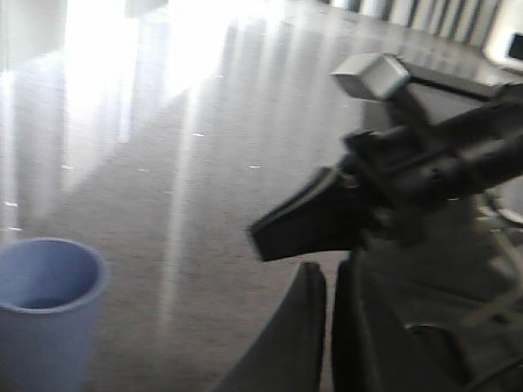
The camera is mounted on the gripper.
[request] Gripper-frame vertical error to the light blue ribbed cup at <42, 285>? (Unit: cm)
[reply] 19cm down
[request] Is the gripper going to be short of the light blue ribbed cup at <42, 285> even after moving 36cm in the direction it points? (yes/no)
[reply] no
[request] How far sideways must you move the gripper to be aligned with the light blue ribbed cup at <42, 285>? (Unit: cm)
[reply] 22cm to the left
